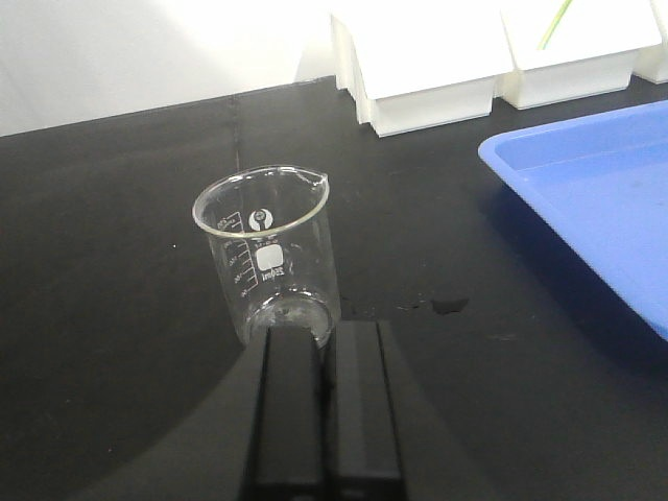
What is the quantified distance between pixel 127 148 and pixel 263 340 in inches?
24.13

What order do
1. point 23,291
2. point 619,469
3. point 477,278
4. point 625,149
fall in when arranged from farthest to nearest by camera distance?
point 625,149 > point 23,291 > point 477,278 > point 619,469

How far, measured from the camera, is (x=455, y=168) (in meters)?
0.494

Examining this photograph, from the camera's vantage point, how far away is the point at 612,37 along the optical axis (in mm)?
583

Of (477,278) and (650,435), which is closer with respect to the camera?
(650,435)

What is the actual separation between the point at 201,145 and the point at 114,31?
239 millimetres

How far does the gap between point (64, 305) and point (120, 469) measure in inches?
6.70

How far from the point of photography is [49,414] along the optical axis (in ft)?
1.015

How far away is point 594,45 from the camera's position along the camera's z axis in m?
0.539

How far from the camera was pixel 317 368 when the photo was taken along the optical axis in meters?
0.095

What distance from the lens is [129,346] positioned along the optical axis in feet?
1.148

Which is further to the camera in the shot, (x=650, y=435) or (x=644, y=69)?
(x=644, y=69)

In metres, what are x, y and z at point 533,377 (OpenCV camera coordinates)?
(0.113, 0.081, 0.286)

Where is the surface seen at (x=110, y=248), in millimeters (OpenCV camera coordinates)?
(-191, 18, 458)

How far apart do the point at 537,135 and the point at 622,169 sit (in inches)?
2.96

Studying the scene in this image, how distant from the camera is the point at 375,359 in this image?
9.6 cm

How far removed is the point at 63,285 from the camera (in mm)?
420

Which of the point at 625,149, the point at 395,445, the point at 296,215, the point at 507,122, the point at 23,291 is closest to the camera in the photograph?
the point at 395,445

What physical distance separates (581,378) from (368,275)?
5.91 inches

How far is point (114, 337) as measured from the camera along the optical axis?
0.359m

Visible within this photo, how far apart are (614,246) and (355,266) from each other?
0.181m

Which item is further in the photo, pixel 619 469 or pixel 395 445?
pixel 619 469

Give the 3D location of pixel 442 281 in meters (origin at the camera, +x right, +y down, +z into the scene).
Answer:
(0.080, 0.037, 0.362)
